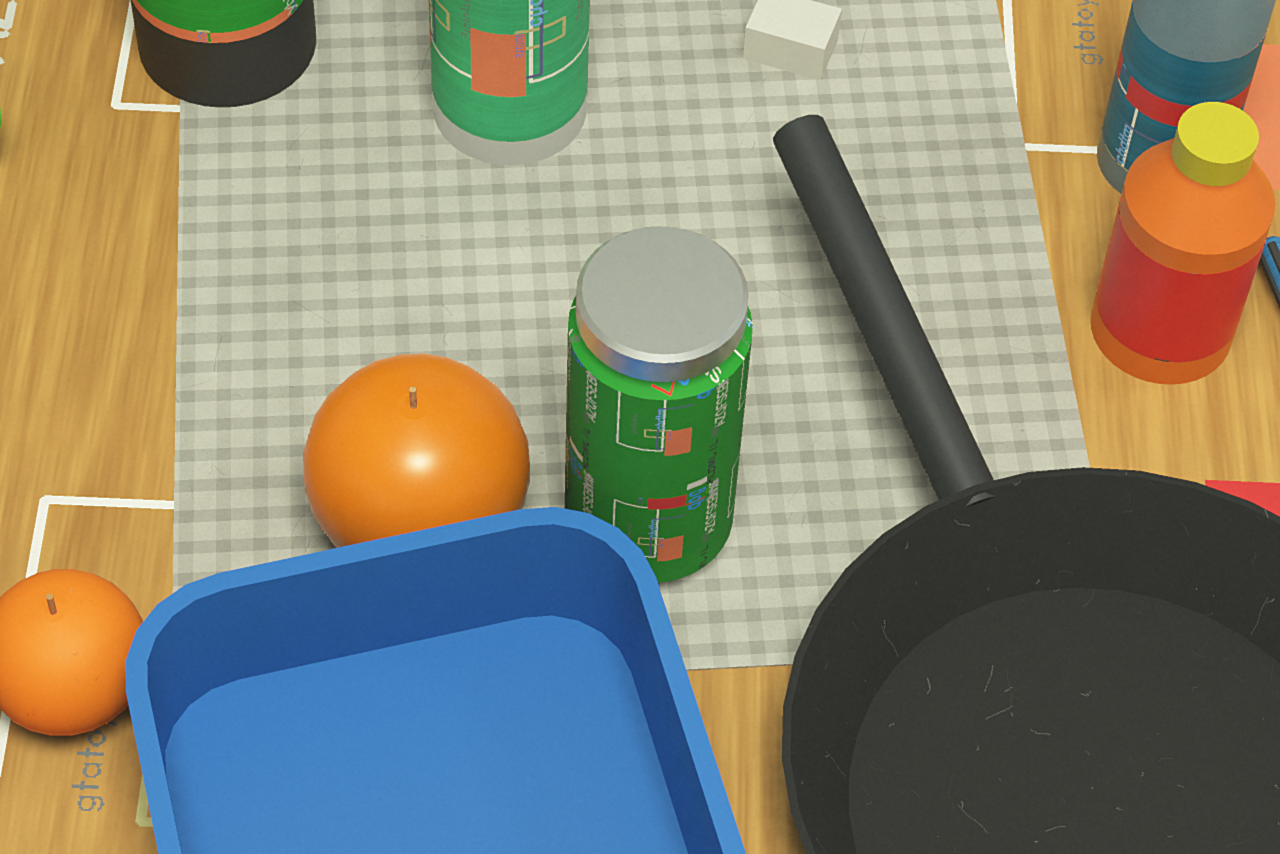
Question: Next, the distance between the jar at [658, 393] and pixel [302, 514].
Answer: 18.4 centimetres

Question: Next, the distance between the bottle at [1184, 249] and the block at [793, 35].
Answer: 22.2 centimetres

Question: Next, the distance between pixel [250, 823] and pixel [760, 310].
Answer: 30.0 centimetres

